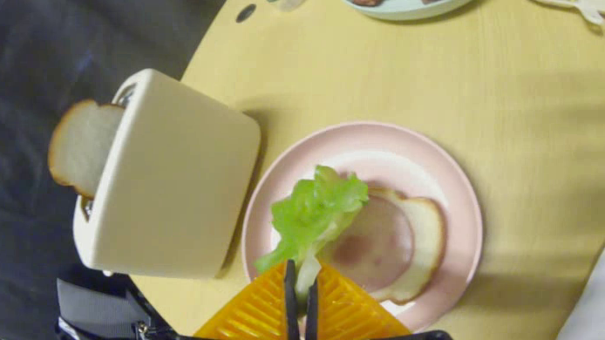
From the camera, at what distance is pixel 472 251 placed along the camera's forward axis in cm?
16.1

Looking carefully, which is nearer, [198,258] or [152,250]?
[152,250]

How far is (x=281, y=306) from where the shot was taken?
102 millimetres

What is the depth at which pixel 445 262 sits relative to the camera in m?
0.176

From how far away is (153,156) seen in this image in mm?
233

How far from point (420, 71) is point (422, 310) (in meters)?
0.241

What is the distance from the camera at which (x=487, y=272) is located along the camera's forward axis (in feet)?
0.544

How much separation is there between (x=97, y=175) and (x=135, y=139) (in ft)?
0.215

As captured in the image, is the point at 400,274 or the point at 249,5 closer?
the point at 400,274

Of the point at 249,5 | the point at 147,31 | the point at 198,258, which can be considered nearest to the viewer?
the point at 198,258

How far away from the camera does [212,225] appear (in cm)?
29.3

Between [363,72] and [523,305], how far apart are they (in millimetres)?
294

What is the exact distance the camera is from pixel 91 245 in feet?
0.644

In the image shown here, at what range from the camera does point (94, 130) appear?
218 millimetres

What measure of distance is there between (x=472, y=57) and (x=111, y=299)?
3.858ft

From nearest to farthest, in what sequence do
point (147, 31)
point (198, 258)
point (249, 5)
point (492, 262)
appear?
1. point (492, 262)
2. point (198, 258)
3. point (249, 5)
4. point (147, 31)

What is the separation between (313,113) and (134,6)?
671mm

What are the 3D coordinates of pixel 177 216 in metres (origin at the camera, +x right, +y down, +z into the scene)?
(-0.123, 0.054, 0.260)

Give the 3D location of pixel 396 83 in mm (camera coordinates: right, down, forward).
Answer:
(92, -97, 259)

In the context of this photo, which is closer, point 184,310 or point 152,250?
point 152,250

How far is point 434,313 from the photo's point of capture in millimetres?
161

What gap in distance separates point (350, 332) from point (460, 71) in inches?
9.98

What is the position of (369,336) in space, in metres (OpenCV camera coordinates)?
(0.022, 0.066, 0.080)
